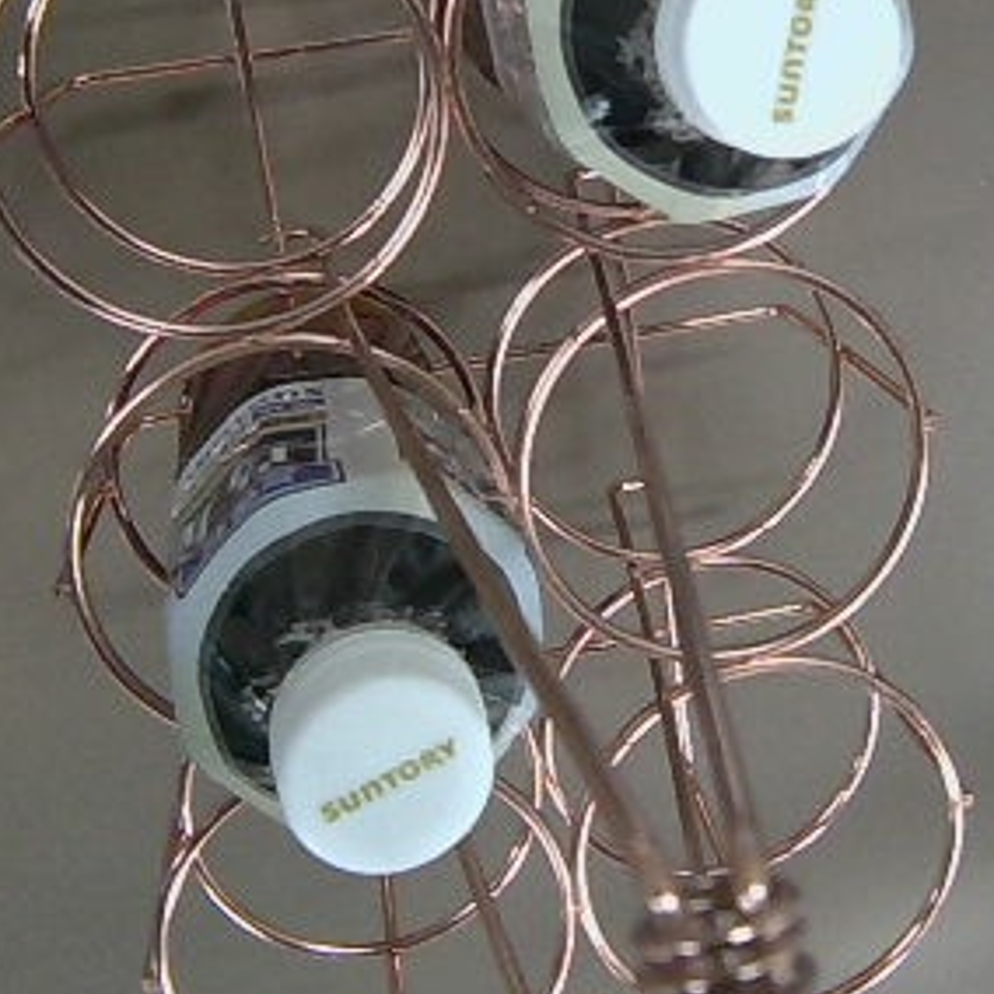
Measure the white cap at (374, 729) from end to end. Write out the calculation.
True size ≈ 3.7 cm
Edge pixels: (345, 631), (415, 865)
Size in the image = √((415 - 345)² + (865 - 631)²) = 244 px
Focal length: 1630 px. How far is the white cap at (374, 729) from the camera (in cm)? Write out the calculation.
Distance from the camera = focal length · true size / size in the image = 1630 · 3.7 / 244 = 24.7 cm
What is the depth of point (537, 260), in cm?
45.5
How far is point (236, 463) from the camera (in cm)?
31.2
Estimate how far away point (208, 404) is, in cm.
37.5
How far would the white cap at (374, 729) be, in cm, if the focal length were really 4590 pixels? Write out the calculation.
Distance from the camera = focal length · true size / size in the image = 4590 · 3.7 / 244 = 69.6 cm
